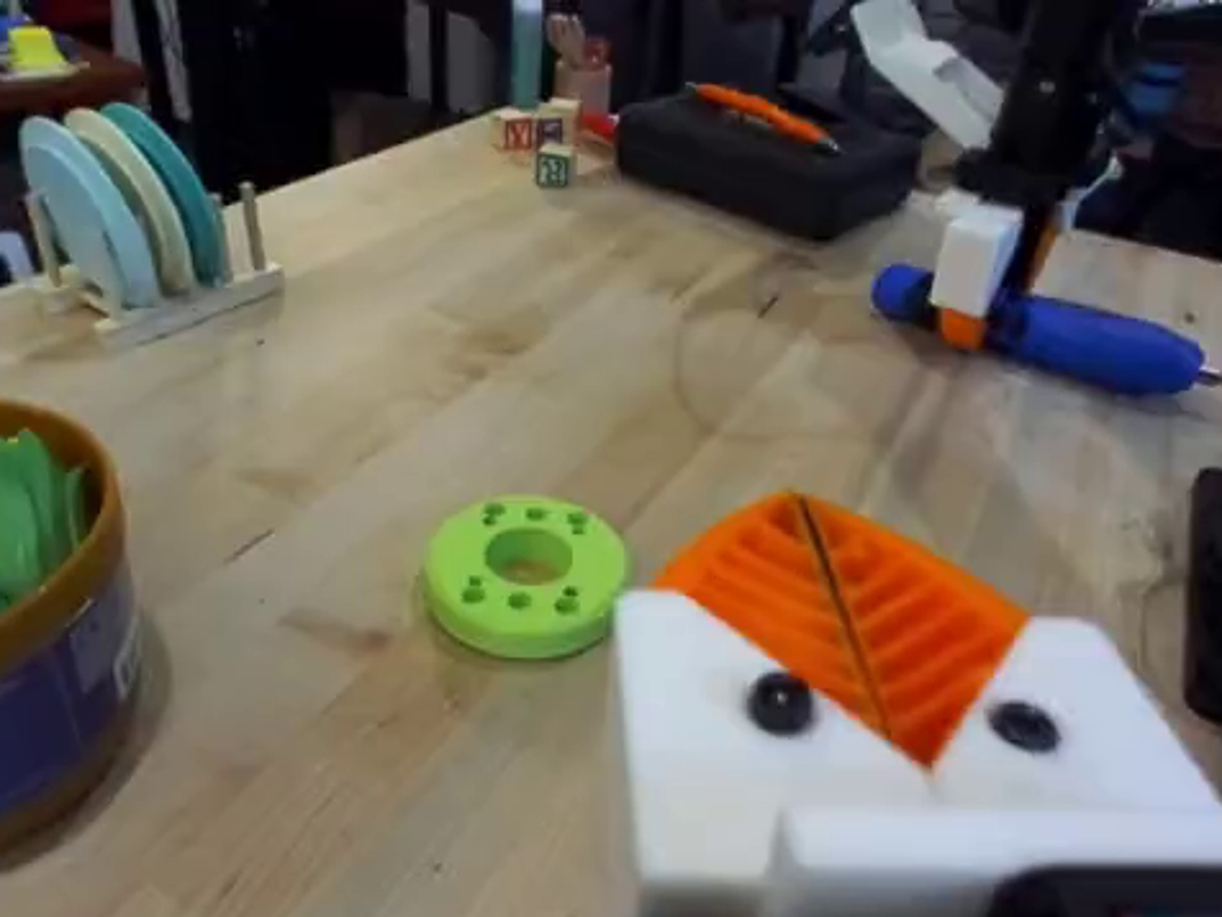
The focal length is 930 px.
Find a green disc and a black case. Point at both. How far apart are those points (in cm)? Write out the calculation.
Green disc: at (527, 556), depth: about 42.1 cm
Black case: at (694, 150), depth: about 81.6 cm
Gap across the image: about 34.2 cm
Depth gap = 81.6 - 42.1 = 39.5 cm
Total distance = sqrt(gap across the image^2 + depth gap^2) = sqrt(34.2^2 + 39.5^2) = 52.2 cm
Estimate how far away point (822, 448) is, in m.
0.528
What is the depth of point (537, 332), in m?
0.615
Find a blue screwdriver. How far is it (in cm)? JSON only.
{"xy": [1115, 350], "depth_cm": 58.6}
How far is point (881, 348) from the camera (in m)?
0.634
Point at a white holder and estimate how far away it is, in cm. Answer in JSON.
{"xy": [129, 324], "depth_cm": 55.7}
